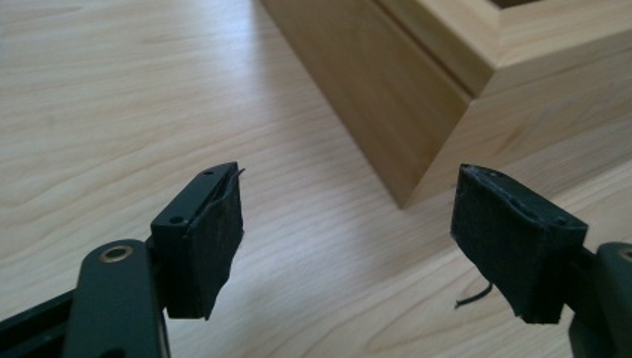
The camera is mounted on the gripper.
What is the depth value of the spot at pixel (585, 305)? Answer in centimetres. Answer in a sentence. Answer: Looking through the camera, the spot at pixel (585, 305) is about 6.4 cm away.
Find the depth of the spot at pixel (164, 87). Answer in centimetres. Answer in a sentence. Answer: The range from the camera to the spot at pixel (164, 87) is 19.6 cm.
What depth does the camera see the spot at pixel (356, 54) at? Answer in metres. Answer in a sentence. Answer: The camera is separated from the spot at pixel (356, 54) by 0.158 m.
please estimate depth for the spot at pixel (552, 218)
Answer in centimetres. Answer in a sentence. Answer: In this image, the depth of the spot at pixel (552, 218) is roughly 6.8 cm.
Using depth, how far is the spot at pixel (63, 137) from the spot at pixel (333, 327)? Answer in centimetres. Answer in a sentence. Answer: Taking depth into account, the spot at pixel (63, 137) and the spot at pixel (333, 327) are 16.7 cm apart.
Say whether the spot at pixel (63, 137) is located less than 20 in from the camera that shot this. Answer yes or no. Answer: Yes.
